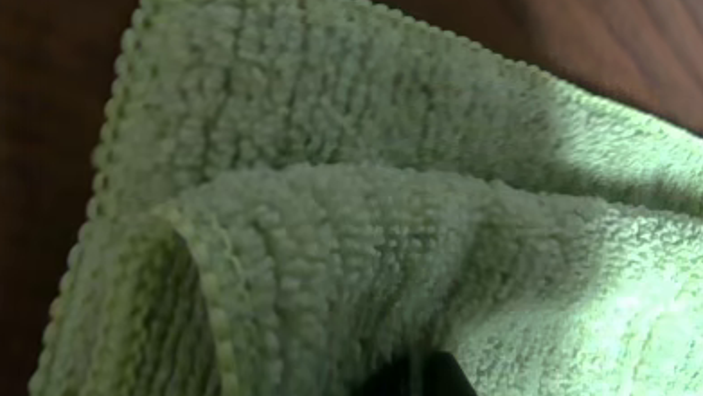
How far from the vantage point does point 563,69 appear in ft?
0.356

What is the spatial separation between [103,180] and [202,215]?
0.012 meters

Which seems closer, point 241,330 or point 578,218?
point 241,330

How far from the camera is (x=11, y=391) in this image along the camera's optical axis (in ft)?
0.227

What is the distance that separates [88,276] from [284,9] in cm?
3.8

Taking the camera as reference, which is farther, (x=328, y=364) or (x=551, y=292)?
(x=551, y=292)

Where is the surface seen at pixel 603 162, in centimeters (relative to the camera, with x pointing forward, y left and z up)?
(11.7, -5.2, 0.7)

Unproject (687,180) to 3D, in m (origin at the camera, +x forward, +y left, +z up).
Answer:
(0.137, -0.083, 0.004)

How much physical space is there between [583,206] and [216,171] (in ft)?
0.221

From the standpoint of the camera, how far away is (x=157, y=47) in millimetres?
66

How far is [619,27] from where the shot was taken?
0.115 metres

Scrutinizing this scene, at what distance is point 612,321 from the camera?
11.6cm

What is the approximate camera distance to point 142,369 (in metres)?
0.068

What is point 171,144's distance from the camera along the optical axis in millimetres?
69

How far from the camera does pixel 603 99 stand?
112mm

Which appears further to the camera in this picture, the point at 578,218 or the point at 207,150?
the point at 578,218

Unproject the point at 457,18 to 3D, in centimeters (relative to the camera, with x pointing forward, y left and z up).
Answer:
(9.2, -1.7, 2.9)

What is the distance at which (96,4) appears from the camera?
6.5 centimetres

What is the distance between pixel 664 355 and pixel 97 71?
0.131 meters

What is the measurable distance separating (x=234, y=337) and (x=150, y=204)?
0.059 ft
